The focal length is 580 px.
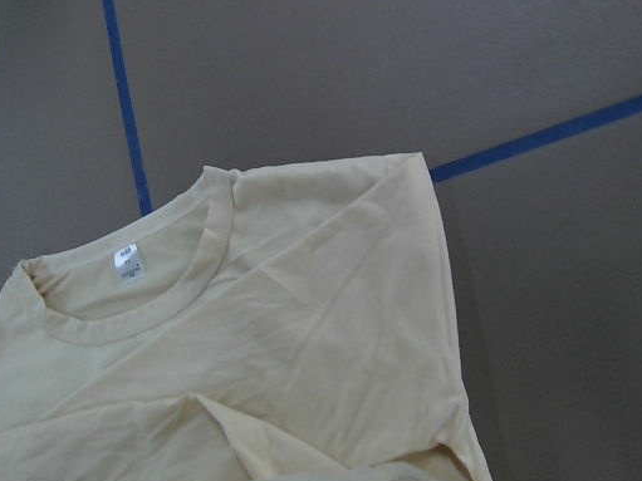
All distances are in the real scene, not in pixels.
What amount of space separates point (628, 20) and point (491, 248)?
16.2cm

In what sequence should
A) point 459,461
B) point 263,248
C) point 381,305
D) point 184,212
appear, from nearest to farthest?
point 459,461
point 381,305
point 263,248
point 184,212

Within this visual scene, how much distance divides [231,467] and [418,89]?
26.4cm

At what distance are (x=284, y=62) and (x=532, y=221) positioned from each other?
0.21 metres

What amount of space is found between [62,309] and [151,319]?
0.08 m

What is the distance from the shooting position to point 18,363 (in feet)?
1.40

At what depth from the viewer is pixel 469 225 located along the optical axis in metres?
0.36

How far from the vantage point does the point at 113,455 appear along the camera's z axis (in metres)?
0.37

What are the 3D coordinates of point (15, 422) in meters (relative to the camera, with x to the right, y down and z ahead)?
(-0.213, 0.127, 0.410)

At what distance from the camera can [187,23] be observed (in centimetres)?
45.5

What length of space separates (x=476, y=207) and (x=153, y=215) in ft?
0.73

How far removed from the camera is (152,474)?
0.36 meters

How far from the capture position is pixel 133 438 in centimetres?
36.6

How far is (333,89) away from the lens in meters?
0.40

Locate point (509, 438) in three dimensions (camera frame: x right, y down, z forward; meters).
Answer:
(0.106, 0.112, 0.329)

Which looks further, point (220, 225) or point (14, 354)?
point (14, 354)

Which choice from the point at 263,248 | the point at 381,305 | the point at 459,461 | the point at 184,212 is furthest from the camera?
the point at 184,212

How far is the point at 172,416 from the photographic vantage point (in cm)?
36.0

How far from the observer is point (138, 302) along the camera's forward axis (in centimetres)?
40.4

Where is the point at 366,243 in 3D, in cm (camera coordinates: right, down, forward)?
(2.7, 0.1, 35.0)

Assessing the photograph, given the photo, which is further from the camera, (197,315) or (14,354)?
(14,354)

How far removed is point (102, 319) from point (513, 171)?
0.29m
